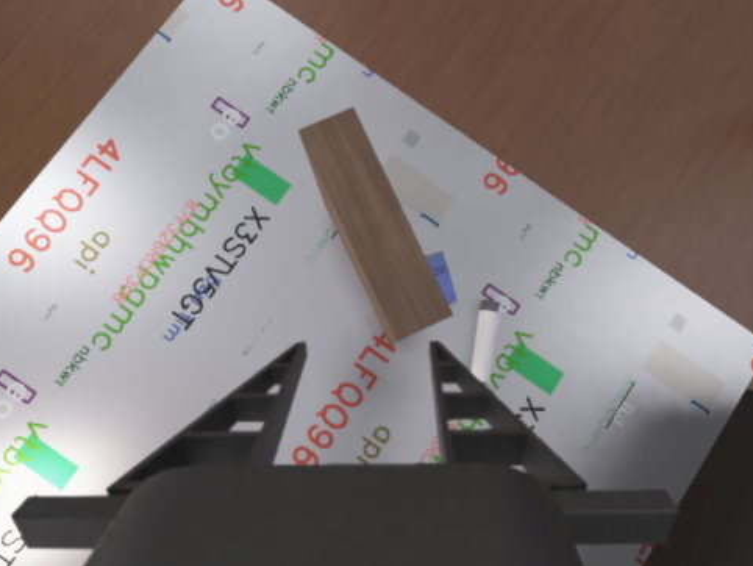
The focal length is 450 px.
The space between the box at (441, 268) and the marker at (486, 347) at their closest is 2.3 centimeters.
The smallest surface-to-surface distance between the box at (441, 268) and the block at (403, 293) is 1.9 centimeters.
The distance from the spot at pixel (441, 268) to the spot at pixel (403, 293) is 16.2 centimeters.
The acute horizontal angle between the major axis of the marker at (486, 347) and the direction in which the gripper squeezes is 81°.
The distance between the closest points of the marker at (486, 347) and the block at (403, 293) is 4.9 centimeters.
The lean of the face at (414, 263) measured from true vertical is 90°.
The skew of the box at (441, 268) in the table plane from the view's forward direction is 15°.
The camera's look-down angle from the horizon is 81°.
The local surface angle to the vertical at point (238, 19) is 90°.
